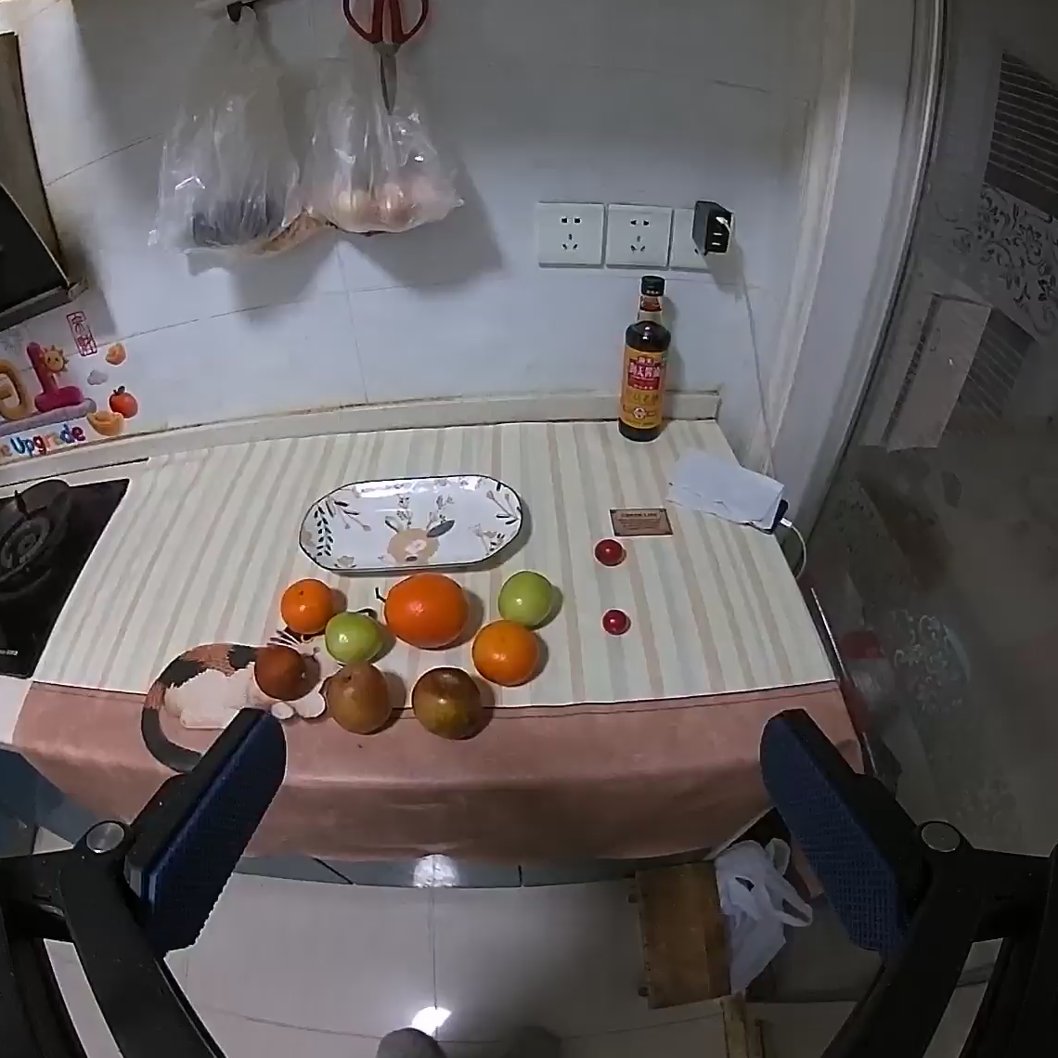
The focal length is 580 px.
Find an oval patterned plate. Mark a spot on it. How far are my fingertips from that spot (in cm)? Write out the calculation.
Where the fingertips would meet: at (525, 710), depth ≈ 12.9 cm
Oval patterned plate: at (435, 519), depth ≈ 71.8 cm
Ahead = object depth - fingertip depth = 71.8 - 12.9 = 58.9 cm
Right of the fingertips ≈ -10.8 cm
Down from the fingertips ≈ -7.7 cm
Total distance = √(ahead² + right² + down²) = √(58.9² + (-10.8)² + (-7.7)²) = 60.4 cm
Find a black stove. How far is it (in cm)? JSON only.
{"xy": [54, 523], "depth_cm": 71.5}
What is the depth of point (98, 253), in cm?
59.1
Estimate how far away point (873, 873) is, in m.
0.065
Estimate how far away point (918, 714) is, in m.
0.560
